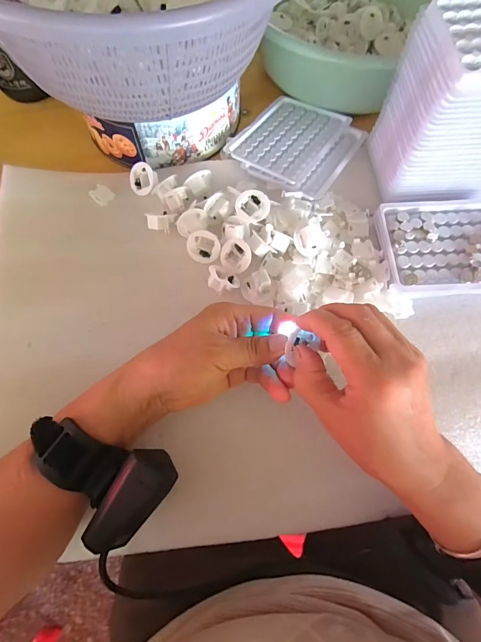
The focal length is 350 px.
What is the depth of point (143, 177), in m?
0.37
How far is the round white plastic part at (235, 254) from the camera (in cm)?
33.9
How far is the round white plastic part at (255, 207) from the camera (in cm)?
34.1
